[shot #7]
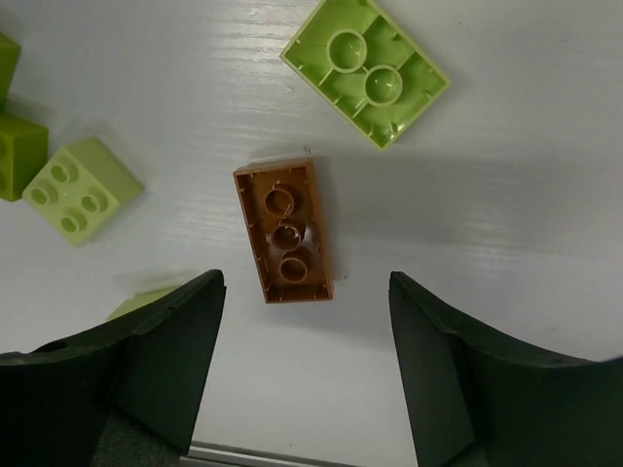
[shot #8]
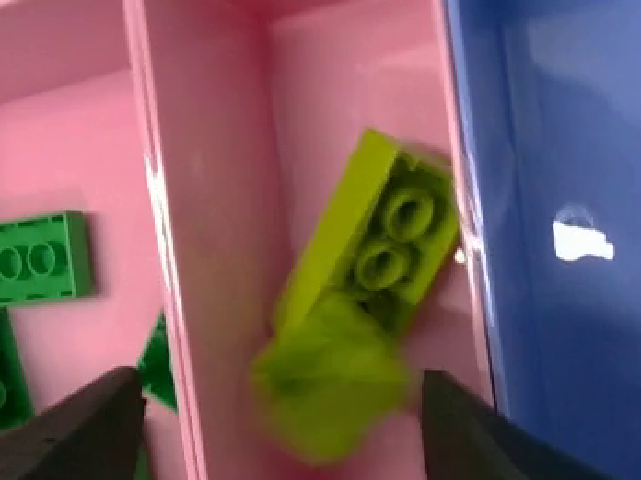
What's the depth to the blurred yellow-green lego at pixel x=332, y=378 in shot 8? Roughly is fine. 19 centimeters
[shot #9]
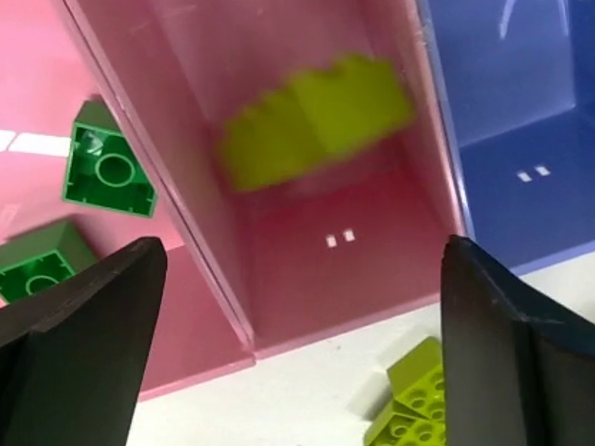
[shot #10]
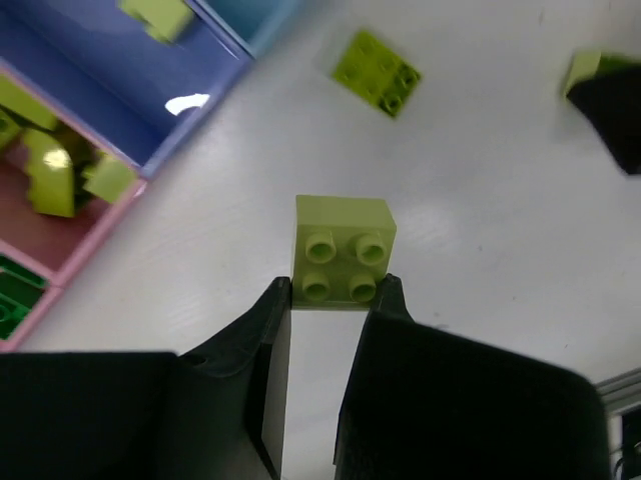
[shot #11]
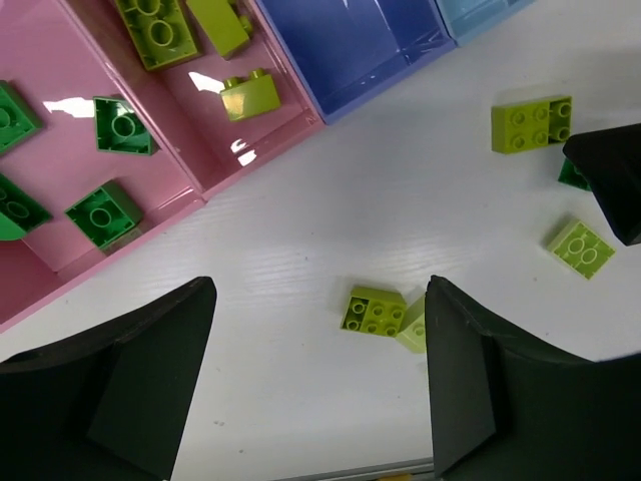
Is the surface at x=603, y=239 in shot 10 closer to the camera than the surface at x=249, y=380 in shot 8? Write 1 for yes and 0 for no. 0
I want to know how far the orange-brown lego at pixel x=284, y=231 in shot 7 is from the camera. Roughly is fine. 17 centimeters
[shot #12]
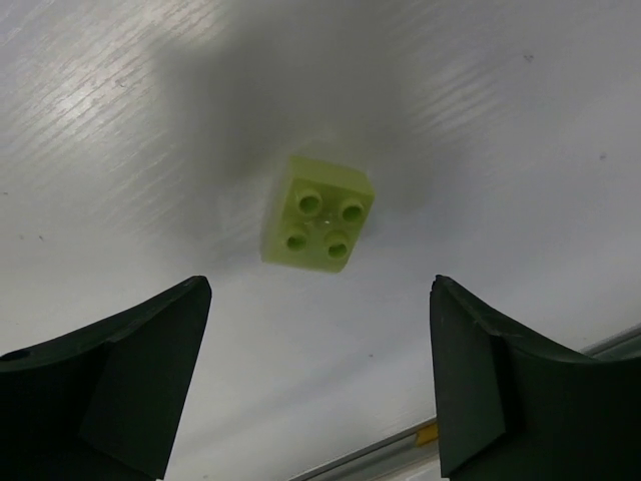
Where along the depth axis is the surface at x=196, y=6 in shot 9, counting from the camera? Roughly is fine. 19 centimeters
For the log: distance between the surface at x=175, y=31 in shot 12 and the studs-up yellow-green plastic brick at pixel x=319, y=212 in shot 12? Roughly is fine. 7 centimeters
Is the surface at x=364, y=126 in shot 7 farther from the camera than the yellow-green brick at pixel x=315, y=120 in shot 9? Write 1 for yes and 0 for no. 0
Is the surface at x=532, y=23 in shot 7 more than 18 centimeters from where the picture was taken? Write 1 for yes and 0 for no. 0
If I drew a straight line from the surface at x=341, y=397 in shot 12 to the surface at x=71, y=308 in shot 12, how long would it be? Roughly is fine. 16 centimeters
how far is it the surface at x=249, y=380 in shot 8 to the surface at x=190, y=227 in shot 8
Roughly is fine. 5 centimeters
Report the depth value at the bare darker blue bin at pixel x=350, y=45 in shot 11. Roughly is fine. 25 centimeters
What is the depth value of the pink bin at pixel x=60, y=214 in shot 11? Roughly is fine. 27 centimeters
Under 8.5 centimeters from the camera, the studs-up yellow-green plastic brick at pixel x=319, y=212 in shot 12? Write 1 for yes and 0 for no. 0
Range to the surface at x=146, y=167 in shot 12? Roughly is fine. 14 centimeters
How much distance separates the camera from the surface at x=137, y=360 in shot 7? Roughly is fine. 8 centimeters
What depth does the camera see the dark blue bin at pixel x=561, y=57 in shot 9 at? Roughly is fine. 21 centimeters
